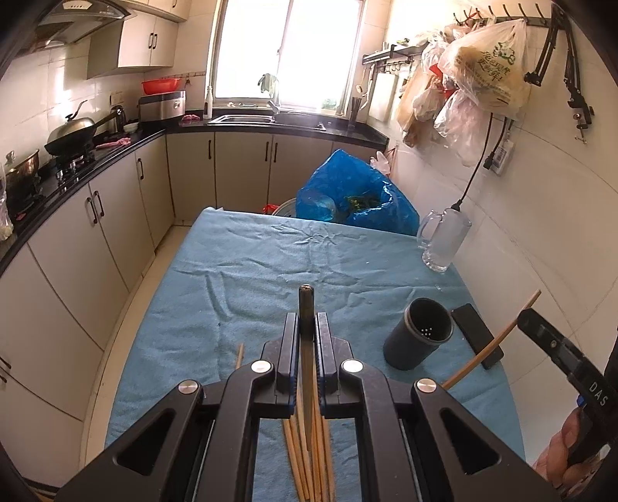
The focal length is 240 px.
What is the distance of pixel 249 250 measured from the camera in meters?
0.497

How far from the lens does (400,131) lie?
106.7cm

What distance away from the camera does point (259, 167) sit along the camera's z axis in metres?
1.414

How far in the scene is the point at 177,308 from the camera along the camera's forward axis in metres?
0.354

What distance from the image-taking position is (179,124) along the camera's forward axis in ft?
4.050

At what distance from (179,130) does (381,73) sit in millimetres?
1436

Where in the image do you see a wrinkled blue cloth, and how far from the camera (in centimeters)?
(270, 270), 46.3 centimeters

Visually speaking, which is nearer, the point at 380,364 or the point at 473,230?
the point at 380,364

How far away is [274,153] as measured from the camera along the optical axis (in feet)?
4.474

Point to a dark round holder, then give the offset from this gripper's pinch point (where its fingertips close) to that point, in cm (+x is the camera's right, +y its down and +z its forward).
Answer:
[418,338], offset (15.1, 7.2, 15.1)

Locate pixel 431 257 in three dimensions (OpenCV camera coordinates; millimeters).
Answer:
(321, -3, 554)

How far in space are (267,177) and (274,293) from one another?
47.72 inches

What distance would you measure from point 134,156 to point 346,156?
1072mm

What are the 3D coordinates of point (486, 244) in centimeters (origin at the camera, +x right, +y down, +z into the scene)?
(54.4, -4.3, 57.0)

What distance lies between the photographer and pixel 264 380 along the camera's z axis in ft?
0.247

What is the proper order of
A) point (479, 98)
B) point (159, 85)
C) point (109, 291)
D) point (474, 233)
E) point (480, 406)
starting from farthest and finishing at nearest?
point (159, 85) > point (109, 291) > point (474, 233) > point (479, 98) > point (480, 406)

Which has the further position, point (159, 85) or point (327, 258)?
point (159, 85)

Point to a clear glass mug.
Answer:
(444, 241)

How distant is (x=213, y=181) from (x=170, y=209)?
16.12 inches

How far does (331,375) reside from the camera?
76 mm
